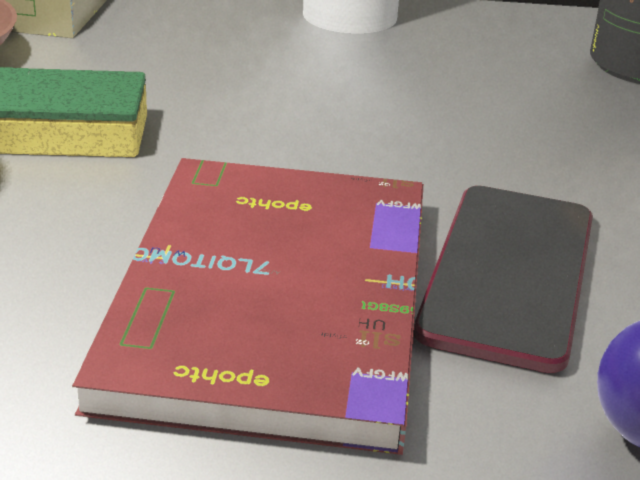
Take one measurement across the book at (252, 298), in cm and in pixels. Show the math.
Physical size: about 13.7 cm
Endpoints: (121, 283), (413, 318)
Size in the image = sqrt((413 - 121)^2 + (318 - 283)^2) = 294 px
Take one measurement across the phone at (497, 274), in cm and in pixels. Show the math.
Physical size: about 7.3 cm
Endpoints: (436, 263), (580, 291)
Size in the image = sqrt((580 - 436)^2 + (291 - 263)^2) = 147 px
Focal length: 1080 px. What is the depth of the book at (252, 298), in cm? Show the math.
Distance = focal length * physical size / size in the image = 1080 * 13.7 / 294 = 50.3 cm
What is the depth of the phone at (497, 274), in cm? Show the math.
Distance = focal length * physical size / size in the image = 1080 * 7.3 / 147 = 53.6 cm
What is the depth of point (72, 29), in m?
0.788
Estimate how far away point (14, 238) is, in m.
0.563
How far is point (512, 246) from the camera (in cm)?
56.6
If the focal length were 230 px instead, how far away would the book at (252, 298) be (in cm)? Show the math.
Distance = focal length * physical size / size in the image = 230 * 13.7 / 294 = 10.7 cm
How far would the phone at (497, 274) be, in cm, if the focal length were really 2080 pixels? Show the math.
Distance = focal length * physical size / size in the image = 2080 * 7.3 / 147 = 103.3 cm
